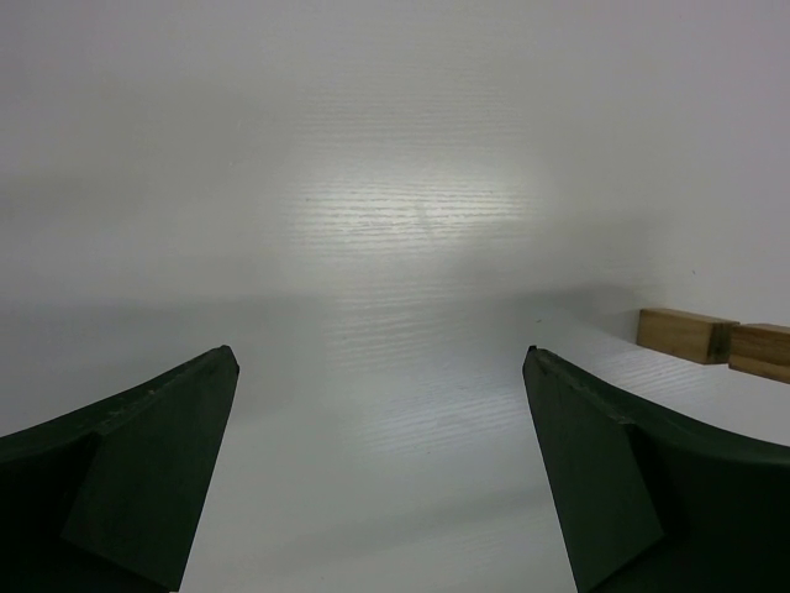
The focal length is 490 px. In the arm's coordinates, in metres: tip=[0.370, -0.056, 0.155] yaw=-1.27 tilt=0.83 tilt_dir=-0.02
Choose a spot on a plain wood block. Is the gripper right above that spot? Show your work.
Plain wood block: pixel (698, 339)
Where the gripper would land: (307, 307)
Gap right in the picture: about 0.255 m
Gap up in the picture: about -0.028 m
Picture right, in the arm's axes = (cos(yaw), sin(yaw)) = (cos(-1.27), sin(-1.27)) = (0.296, -0.955)
Picture up, in the arm's axes = (-sin(yaw), cos(yaw)) = (0.955, 0.296)
Move = gap right * picture right + gap up * picture up = 0.255 * (0.296, -0.955) + (-0.028) * (0.955, 0.296) = (0.049, -0.252) m
Goal = tip + move = (0.370, -0.056) + (0.049, -0.252) = (0.419, -0.308) m
Length of the move = sqrt(0.049^2 + (-0.252)^2) = 0.257 m
Lined up (within 0.02 m)? 0.257 >= 0.02, so no
